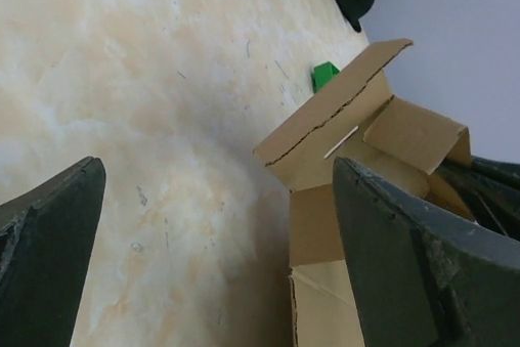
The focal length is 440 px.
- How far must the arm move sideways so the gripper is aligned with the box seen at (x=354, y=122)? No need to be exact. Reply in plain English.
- 8 centimetres right, approximately.
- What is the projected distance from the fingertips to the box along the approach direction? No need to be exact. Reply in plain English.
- The box is 8 centimetres ahead.
